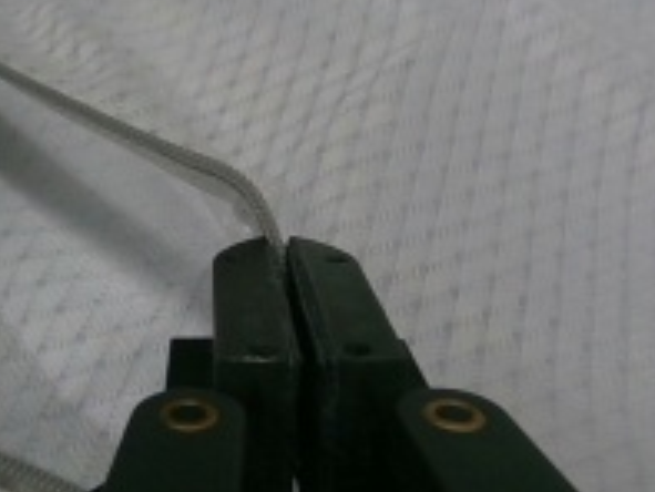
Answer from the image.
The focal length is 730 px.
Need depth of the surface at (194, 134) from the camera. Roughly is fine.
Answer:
The depth is 15 centimeters.
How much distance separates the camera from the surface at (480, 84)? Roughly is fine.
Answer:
The depth is 16 centimeters.
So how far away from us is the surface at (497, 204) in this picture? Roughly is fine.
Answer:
15 centimeters, roughly.
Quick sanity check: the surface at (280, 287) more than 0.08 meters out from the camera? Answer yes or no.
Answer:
yes
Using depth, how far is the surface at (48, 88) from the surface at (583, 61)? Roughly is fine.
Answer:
roughly 12 centimeters
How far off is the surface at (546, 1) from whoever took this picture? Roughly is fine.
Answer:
18 centimeters.
